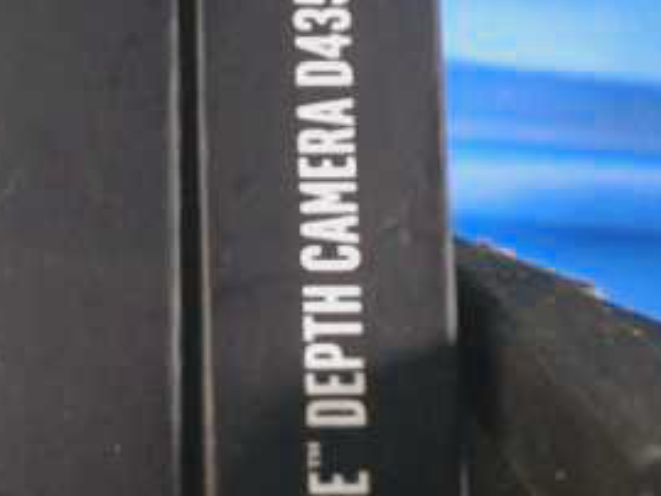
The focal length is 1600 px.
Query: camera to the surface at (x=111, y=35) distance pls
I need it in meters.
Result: approx. 0.13 m
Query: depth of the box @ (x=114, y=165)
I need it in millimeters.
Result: approx. 125 mm
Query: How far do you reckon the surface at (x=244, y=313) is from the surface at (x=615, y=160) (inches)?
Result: approx. 10 in
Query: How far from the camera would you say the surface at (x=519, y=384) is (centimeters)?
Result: approx. 12 cm
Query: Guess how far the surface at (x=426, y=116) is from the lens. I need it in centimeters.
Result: approx. 13 cm
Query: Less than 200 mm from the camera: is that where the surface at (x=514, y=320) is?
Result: yes
